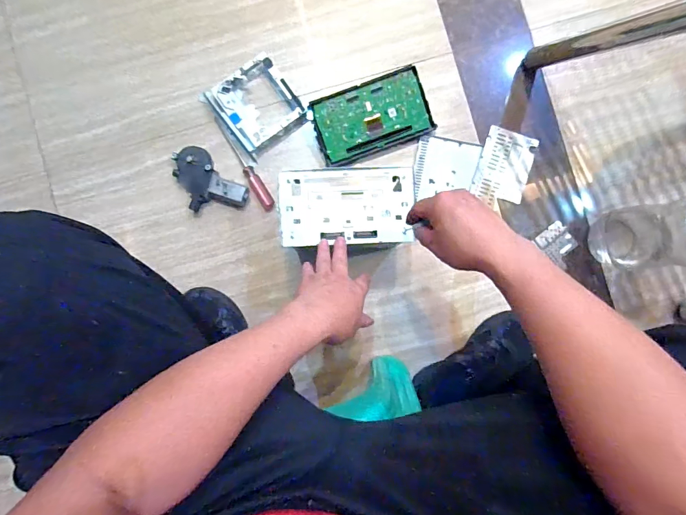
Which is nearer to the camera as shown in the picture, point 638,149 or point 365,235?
point 365,235

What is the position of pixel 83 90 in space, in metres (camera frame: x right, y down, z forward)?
(-0.503, -0.324, 0.750)

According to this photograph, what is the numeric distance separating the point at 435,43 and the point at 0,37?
2.816ft

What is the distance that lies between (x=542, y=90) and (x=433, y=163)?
24.8 cm

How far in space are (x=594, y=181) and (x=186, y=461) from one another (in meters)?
0.797

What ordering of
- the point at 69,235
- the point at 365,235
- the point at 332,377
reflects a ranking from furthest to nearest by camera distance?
the point at 332,377
the point at 365,235
the point at 69,235

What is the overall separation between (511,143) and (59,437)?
775mm

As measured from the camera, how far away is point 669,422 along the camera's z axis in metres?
0.247

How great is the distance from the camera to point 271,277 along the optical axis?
734 mm

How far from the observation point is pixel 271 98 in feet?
2.453

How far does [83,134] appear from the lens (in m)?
0.754

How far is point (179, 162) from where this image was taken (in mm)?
716

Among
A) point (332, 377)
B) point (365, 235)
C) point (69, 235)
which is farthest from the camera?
point (332, 377)

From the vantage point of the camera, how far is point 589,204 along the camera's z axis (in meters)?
0.720

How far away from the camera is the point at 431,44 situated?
29.58 inches

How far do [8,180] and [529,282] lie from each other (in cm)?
92.7

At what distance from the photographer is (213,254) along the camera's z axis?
2.399 feet

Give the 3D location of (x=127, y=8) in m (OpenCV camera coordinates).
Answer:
(-0.437, -0.505, 0.783)

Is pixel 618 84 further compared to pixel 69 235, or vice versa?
pixel 618 84

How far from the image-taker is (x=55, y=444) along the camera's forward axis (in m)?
0.316

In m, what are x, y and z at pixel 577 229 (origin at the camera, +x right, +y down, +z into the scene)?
(0.436, -0.052, 0.720)

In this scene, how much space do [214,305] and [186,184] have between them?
0.239 m

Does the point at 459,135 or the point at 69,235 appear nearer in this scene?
the point at 69,235
